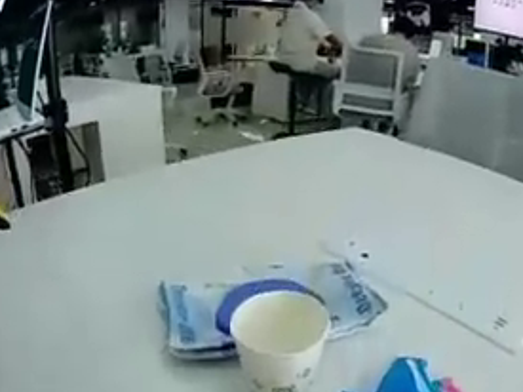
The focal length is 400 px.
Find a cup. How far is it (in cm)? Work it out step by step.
Location: (280, 328)
Edges: (238, 353), (320, 353)
Apparent size = 320 - 238 = 82 px
Real size ≈ 6.0 cm
Depth = focal length · real size / apparent size = 400 · 6.0 / 82 = 29.3 cm
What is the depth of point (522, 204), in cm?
75.3
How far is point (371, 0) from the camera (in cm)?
491.9
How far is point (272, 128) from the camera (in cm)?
418.0
